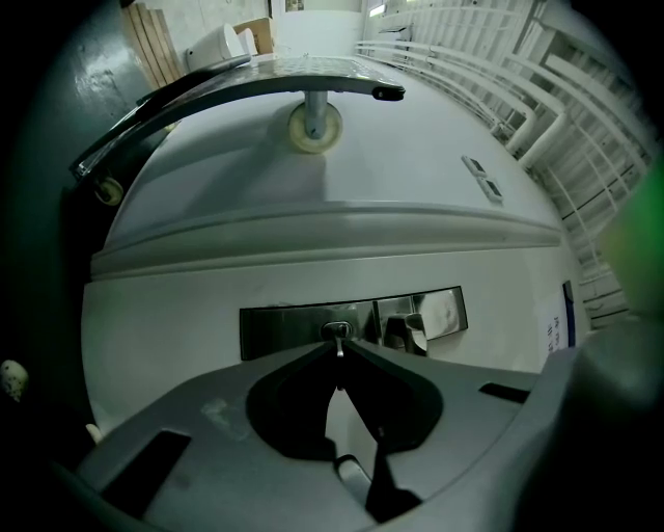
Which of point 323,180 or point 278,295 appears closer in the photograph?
point 278,295

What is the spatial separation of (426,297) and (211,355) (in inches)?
12.17

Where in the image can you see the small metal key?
(339, 352)

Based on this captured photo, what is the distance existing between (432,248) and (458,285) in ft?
0.239

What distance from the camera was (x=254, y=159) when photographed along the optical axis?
330 mm

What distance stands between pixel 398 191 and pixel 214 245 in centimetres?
37.1

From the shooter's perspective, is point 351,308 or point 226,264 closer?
point 351,308

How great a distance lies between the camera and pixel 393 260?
0.218m

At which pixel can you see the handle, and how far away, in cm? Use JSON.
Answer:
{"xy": [408, 330], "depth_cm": 13.6}

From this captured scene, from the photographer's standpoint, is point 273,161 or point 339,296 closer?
point 339,296

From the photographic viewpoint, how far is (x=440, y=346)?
186 millimetres

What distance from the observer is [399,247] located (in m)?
0.236

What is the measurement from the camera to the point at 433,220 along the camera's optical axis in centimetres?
26.3

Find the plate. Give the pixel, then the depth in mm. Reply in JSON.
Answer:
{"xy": [291, 330], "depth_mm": 176}

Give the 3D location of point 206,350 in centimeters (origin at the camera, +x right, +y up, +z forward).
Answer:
(-17.7, -11.9, 16.6)

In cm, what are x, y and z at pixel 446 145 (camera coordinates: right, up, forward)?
(40.8, 43.3, 41.3)

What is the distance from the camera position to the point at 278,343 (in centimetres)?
17.1

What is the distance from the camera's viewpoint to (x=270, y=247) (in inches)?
8.97

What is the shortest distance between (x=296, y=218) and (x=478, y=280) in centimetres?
33.4

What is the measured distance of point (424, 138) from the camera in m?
0.412
